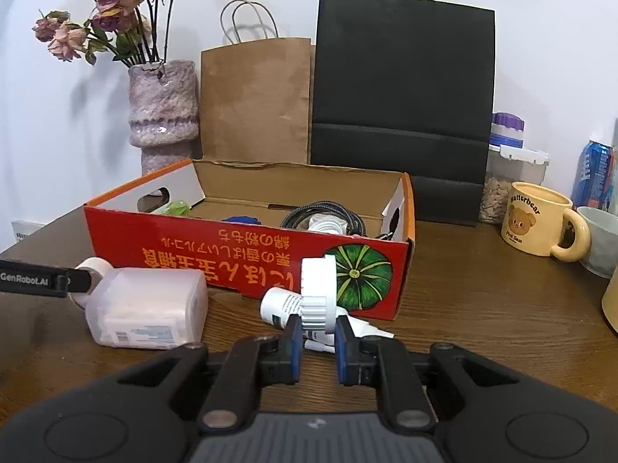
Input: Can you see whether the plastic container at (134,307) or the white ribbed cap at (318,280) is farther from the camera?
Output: plastic container
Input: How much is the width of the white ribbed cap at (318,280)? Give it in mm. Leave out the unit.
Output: 14
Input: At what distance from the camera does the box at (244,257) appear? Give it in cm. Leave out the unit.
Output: 25.9
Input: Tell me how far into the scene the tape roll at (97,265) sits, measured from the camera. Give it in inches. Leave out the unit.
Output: 8.9
